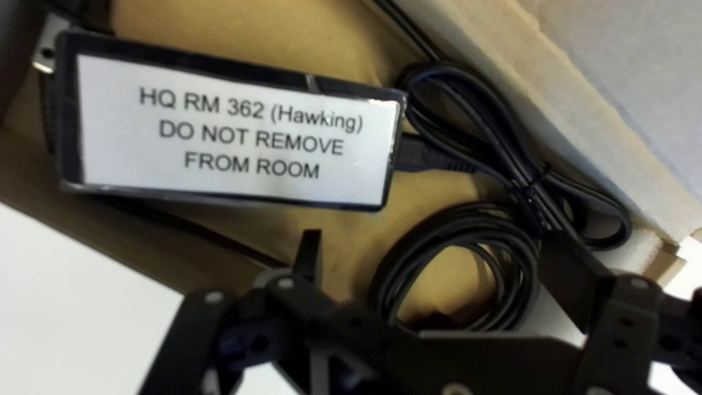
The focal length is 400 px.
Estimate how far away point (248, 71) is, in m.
0.13
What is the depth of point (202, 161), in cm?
13.5
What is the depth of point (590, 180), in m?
0.19
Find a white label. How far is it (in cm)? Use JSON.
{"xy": [188, 132], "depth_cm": 13.1}
